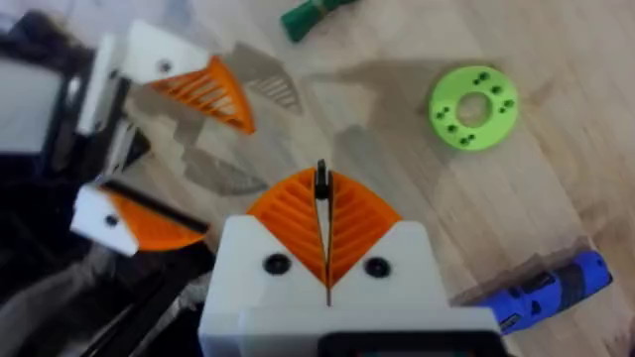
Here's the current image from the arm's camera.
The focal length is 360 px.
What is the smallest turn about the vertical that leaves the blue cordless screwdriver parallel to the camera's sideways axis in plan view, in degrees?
~35°

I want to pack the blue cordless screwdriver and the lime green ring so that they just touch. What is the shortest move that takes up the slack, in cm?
~16.1cm

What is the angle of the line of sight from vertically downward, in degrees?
~18°

